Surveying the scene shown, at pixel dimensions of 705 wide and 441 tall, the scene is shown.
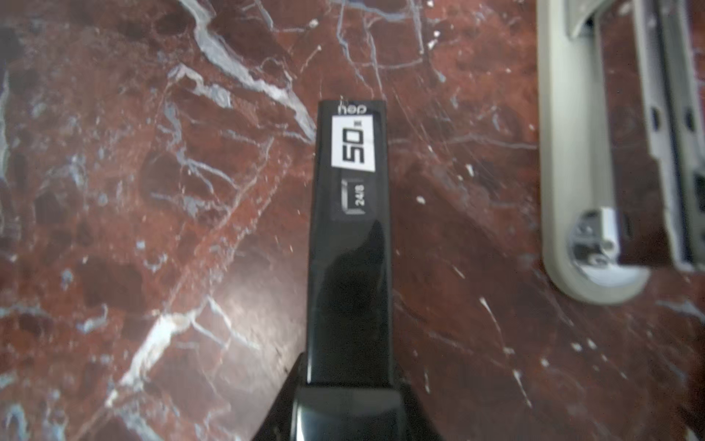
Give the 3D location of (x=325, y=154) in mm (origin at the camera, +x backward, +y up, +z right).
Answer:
(-80, 20, -6)

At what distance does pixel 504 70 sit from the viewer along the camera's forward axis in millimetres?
118

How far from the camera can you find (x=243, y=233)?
11.6 centimetres

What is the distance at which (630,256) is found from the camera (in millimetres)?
86

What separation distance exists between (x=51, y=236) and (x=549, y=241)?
0.229m

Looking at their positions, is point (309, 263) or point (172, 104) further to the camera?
point (172, 104)

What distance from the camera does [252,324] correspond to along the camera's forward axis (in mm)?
111

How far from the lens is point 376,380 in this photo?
6.4 centimetres

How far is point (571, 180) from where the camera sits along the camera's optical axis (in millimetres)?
103

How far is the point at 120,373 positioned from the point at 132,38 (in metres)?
0.155

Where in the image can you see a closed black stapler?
(351, 236)

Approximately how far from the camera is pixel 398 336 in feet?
0.353

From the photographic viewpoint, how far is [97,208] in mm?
121

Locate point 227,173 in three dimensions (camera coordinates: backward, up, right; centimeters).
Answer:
(-11.9, 2.2, -5.6)

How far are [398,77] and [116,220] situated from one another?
0.150 metres

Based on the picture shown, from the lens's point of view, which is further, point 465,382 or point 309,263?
point 465,382

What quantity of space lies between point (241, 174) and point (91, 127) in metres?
0.083
